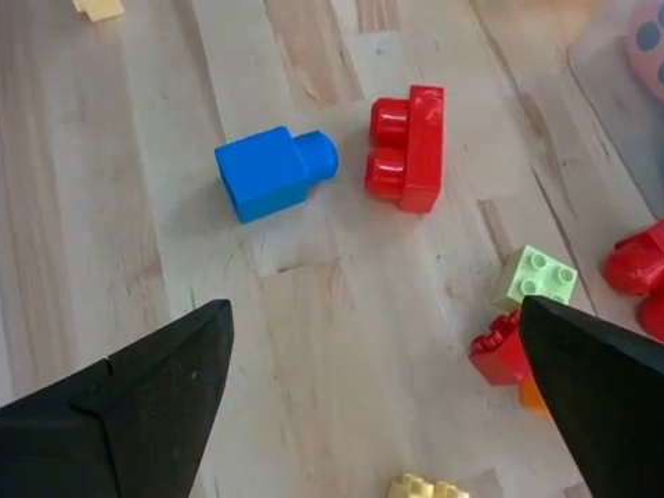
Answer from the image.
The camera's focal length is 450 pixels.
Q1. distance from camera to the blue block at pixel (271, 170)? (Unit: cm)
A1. 21.9

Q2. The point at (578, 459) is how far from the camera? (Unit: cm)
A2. 8.5

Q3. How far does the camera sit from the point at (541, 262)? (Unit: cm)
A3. 23.1

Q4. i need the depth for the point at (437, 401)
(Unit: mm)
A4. 225

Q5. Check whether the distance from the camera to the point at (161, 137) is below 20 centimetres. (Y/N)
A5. N

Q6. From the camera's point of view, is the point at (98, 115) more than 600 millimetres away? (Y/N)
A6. N

